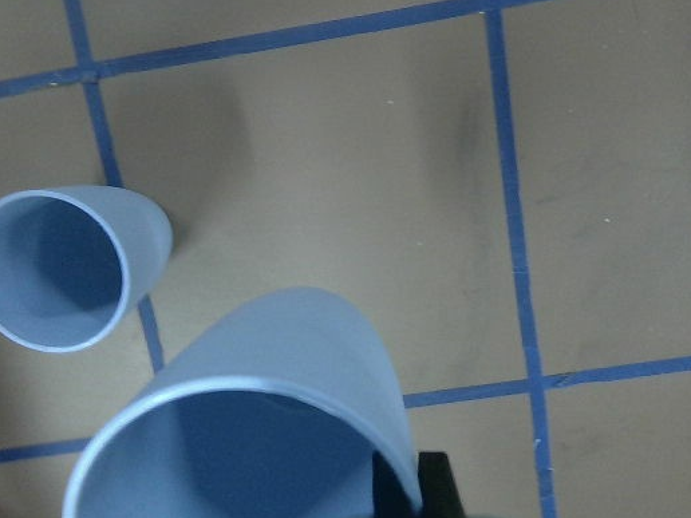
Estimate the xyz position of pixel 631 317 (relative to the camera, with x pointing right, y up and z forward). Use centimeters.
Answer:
(18.2, -3.7, 38.6)

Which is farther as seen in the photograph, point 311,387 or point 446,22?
point 446,22

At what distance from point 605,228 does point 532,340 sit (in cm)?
8.4

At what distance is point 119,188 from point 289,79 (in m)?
0.126

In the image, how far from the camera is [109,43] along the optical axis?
0.372 metres

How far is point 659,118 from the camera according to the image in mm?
359

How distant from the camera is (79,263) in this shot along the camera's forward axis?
381 millimetres

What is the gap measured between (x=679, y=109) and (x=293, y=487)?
309 millimetres

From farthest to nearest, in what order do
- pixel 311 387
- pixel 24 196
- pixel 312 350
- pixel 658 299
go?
1. pixel 658 299
2. pixel 24 196
3. pixel 312 350
4. pixel 311 387

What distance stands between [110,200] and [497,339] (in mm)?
245

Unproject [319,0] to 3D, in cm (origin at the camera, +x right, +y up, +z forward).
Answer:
(-1.5, 14.9, 35.8)

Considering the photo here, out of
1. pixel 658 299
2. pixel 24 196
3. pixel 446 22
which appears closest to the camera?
pixel 24 196

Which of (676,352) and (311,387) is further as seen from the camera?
(676,352)

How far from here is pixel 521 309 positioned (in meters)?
0.391

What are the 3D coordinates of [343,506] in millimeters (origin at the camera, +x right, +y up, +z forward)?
(-1, -78, 194)

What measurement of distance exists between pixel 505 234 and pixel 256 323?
0.230m

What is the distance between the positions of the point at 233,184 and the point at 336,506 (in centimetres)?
23.7

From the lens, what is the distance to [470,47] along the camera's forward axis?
0.358 meters

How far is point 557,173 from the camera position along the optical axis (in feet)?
1.215

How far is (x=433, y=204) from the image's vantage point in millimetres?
380

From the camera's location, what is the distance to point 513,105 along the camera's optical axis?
363 millimetres

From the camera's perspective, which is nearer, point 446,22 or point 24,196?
point 24,196

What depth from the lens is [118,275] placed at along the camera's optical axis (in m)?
0.394
